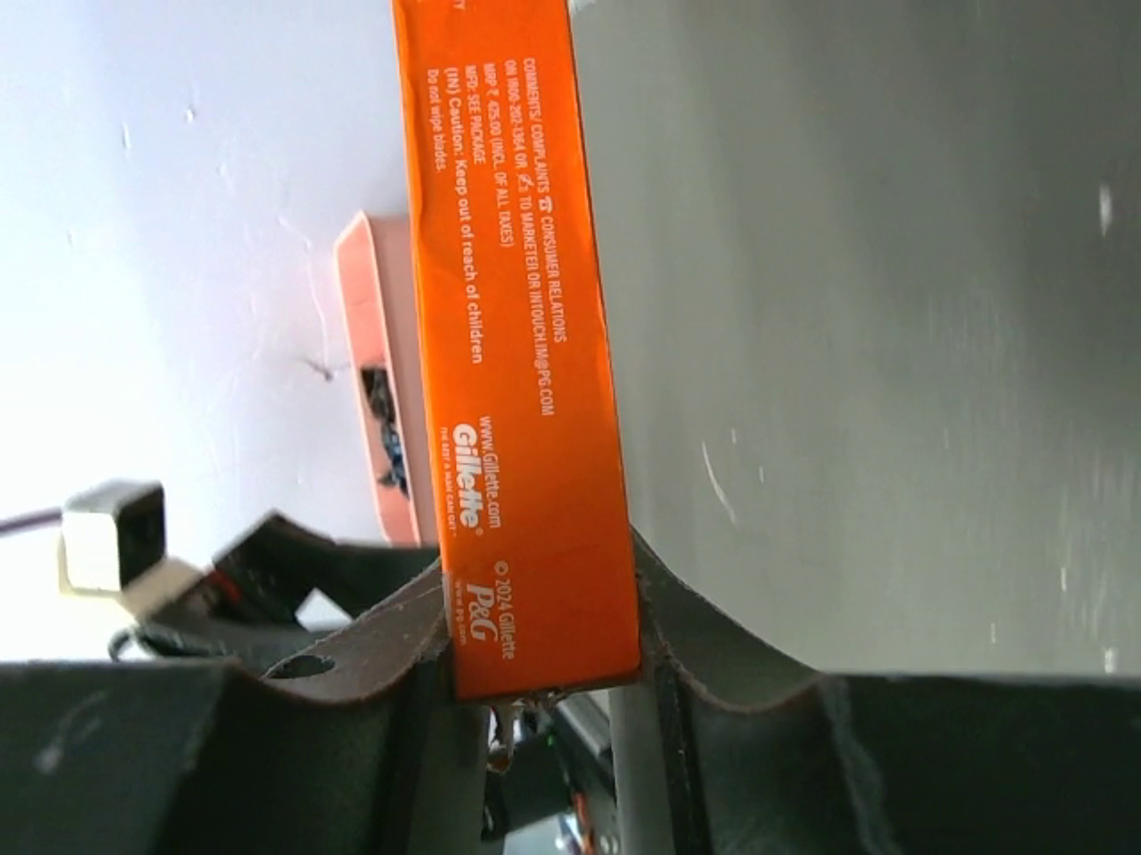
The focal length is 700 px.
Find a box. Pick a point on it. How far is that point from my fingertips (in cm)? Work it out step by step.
Where the fingertips would meet: at (552, 528), depth ≈ 14.9 cm
Box: at (532, 524), depth ≈ 8.8 cm
Ahead = object depth - fingertip depth = 8.8 - 14.9 = -6.1 cm
Right of the fingertips ≈ -0.1 cm
Down from the fingertips ≈ -0.9 cm
Distance = sqrt(ahead^2 + right^2 + down^2) = sqrt((-6.1)^2 + (-0.1)^2 + (-0.9)^2) = 6.2 cm
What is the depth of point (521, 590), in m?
0.087
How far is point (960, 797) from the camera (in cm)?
3.1
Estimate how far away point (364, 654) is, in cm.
7.8
